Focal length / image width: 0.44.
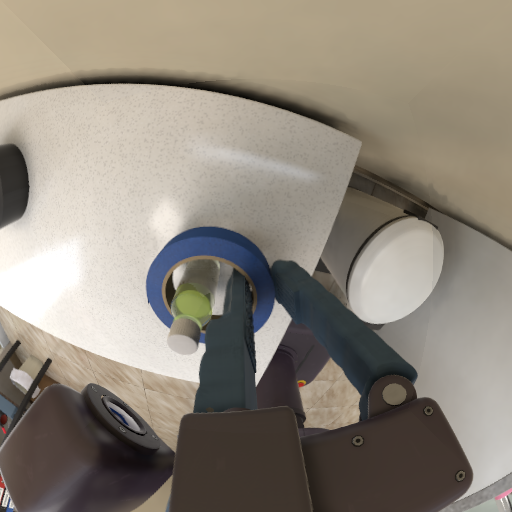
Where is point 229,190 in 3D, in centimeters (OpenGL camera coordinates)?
(-2.5, 6.2, -20.6)

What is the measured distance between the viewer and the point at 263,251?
236 millimetres

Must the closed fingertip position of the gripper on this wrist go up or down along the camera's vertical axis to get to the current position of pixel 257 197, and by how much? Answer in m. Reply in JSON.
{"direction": "up", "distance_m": 0.077}

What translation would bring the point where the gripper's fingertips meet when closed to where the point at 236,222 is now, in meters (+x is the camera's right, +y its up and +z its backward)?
(-0.013, 0.054, -0.018)

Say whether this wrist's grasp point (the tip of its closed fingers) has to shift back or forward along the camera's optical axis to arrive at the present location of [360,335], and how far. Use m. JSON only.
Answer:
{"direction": "back", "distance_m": 0.102}

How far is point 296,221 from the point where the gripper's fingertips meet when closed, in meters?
0.076

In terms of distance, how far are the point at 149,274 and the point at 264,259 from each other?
9.7 centimetres

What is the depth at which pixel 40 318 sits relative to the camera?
270 mm

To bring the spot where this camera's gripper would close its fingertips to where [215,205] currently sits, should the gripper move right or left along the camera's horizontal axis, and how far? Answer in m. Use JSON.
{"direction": "left", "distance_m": 0.033}

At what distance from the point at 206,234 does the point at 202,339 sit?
0.348ft

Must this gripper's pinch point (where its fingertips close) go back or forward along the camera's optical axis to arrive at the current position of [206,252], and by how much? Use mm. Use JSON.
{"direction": "back", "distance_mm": 37}

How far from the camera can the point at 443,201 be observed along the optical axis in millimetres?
377

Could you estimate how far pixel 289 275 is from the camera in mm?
165

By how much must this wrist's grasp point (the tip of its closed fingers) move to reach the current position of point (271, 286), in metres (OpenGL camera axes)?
(0.019, -0.004, 0.021)

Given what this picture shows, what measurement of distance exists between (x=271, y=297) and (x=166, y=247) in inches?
3.70

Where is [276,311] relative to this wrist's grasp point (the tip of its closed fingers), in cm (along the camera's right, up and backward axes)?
(3.2, -4.8, -7.0)

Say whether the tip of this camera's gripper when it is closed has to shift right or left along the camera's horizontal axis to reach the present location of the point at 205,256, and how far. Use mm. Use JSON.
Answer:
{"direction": "left", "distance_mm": 32}

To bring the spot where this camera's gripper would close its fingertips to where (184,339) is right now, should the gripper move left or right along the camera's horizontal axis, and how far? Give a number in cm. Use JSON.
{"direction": "left", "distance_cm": 4.0}

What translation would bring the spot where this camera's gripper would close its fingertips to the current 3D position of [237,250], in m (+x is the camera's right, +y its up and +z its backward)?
(-0.007, 0.025, 0.036)

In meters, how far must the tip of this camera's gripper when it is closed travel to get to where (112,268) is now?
0.170
